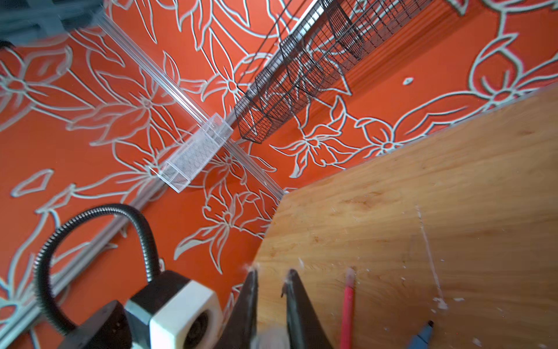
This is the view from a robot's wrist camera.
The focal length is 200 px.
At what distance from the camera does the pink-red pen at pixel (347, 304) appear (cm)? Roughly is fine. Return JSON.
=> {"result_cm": 35}
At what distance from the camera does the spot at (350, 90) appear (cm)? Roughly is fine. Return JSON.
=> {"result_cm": 53}
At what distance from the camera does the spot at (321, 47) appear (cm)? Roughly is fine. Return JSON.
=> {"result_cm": 49}
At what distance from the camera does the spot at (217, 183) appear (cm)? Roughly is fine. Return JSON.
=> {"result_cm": 79}
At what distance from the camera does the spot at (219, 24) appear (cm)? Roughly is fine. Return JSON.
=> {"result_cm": 56}
